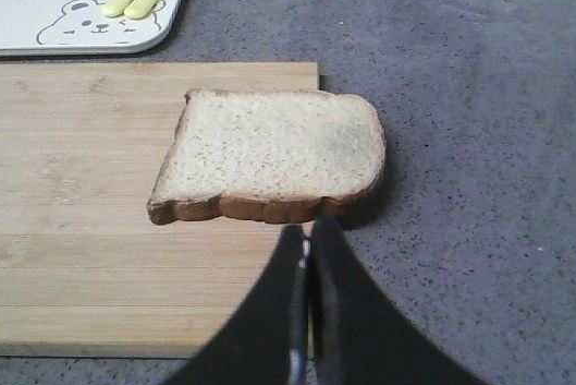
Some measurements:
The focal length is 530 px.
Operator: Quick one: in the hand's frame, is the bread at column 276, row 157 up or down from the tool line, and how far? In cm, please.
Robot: down 6.9
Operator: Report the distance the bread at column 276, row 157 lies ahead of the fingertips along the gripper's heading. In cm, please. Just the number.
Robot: 20.2
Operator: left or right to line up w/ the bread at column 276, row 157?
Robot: left
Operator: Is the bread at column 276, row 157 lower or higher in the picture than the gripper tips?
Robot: higher
